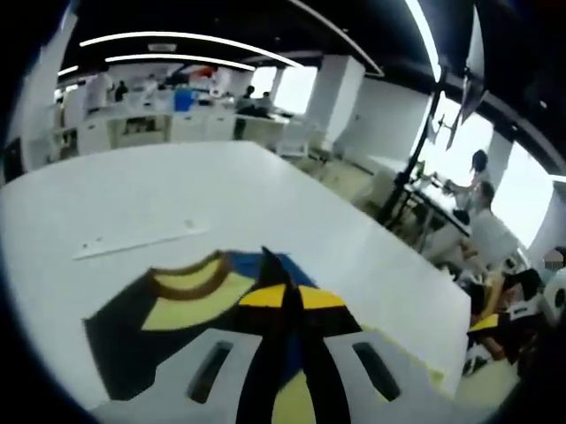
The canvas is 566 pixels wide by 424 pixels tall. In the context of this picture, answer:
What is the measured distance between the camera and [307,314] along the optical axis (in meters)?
0.077

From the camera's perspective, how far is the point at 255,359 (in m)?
0.047

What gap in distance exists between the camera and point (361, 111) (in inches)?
154.74

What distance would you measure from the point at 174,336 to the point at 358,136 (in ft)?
15.641

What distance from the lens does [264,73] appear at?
5.058 m

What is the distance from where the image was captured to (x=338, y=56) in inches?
118.91

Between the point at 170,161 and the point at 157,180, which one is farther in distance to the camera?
the point at 170,161

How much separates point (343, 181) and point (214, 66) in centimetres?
536.7

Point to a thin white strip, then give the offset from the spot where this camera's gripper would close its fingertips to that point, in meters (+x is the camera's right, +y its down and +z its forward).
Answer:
(133, 243), offset (-0.276, 0.011, 0.118)

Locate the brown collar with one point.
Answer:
(181, 270)

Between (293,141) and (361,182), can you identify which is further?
(361,182)

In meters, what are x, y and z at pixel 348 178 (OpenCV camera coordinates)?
(1.064, -0.548, 3.338)

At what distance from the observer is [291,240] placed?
0.374 meters

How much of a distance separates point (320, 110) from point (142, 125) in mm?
4102

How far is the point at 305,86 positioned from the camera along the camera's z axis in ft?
14.224

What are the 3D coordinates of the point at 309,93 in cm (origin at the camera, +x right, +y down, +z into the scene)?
(49.6, -306.1, 430.7)

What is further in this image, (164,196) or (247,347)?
(164,196)

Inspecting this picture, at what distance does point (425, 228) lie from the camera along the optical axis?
57.27 inches

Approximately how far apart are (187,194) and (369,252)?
45.4cm
